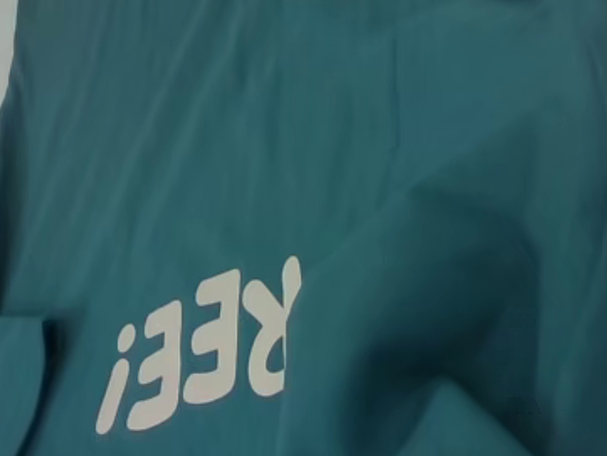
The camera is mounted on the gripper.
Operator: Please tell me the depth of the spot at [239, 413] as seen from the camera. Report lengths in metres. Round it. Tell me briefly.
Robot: 0.37 m, roughly.
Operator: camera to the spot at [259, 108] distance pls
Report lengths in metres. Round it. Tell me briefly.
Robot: Roughly 0.43 m from the viewpoint.
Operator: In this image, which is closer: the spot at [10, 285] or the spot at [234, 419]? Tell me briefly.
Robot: The spot at [234, 419].
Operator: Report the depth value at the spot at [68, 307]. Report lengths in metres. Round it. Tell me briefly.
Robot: Approximately 0.51 m.
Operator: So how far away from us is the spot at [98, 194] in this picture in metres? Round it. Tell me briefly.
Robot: Close to 0.53 m.
